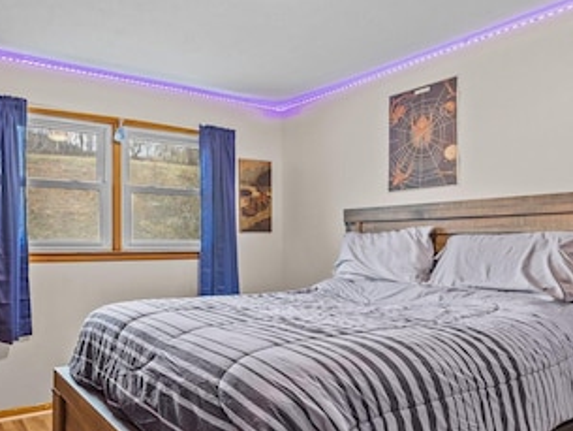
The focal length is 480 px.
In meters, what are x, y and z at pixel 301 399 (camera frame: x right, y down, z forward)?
(0.03, 0.47, 1.25)

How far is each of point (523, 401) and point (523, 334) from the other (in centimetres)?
29

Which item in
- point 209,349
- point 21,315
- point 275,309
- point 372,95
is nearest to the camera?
point 209,349

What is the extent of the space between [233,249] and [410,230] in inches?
55.2

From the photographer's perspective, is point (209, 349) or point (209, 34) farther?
point (209, 34)

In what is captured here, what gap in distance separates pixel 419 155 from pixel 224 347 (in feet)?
7.99

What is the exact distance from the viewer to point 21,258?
2.82 meters

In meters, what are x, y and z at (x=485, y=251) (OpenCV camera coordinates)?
(1.03, 0.20, 2.90)

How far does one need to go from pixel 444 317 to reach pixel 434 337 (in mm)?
448

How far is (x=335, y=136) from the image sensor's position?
4140 mm

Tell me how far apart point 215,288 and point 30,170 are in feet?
5.60

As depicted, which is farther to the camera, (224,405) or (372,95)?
(372,95)

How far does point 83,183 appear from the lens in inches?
131

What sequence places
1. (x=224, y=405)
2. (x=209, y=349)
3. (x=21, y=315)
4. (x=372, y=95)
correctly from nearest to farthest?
1. (x=224, y=405)
2. (x=209, y=349)
3. (x=21, y=315)
4. (x=372, y=95)

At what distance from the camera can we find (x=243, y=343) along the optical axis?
155cm

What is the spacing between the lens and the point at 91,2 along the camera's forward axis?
7.83 ft

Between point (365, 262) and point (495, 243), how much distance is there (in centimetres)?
77

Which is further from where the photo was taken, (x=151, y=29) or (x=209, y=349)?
(x=151, y=29)

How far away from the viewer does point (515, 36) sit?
10.4 ft

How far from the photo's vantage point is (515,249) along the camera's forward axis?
281cm

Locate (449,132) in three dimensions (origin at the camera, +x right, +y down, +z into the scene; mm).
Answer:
(996, -526, 3424)

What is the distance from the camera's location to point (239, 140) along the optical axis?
169 inches

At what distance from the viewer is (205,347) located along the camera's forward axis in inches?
60.8
